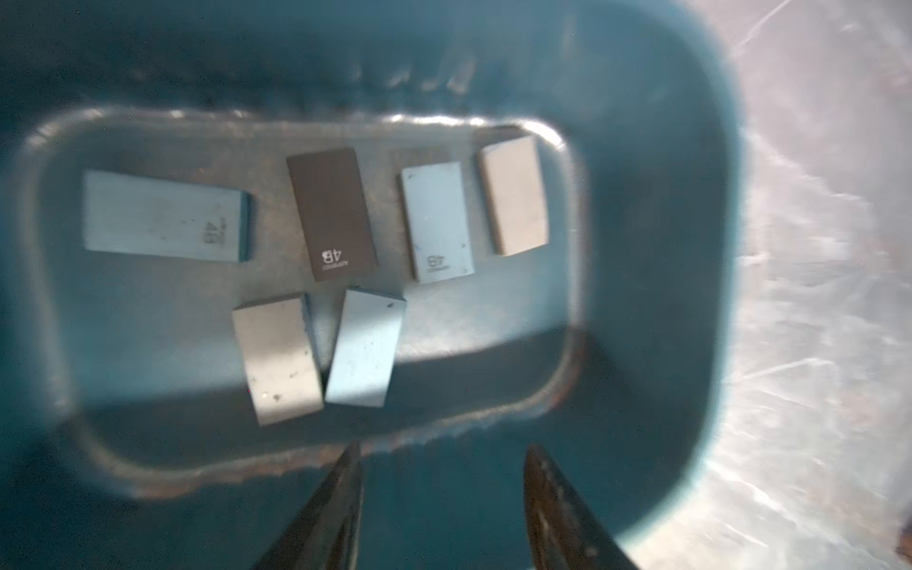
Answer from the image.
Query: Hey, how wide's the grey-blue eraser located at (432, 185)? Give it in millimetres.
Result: Approx. 24 mm
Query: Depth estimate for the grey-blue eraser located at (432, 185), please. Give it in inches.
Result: Approx. 5.0 in
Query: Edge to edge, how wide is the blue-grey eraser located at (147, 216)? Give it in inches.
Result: Approx. 0.9 in
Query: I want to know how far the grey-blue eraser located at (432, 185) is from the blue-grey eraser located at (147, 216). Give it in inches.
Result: Approx. 3.8 in
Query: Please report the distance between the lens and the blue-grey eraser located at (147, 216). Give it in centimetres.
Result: Approx. 10.6 cm
